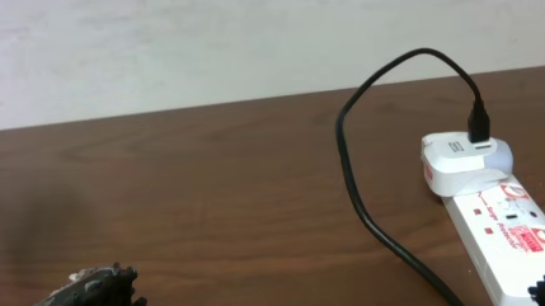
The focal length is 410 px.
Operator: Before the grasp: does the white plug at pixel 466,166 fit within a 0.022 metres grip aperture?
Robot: No.
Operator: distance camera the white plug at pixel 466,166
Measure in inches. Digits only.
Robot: 13.2
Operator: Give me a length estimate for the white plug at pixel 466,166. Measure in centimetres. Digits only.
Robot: 7.1
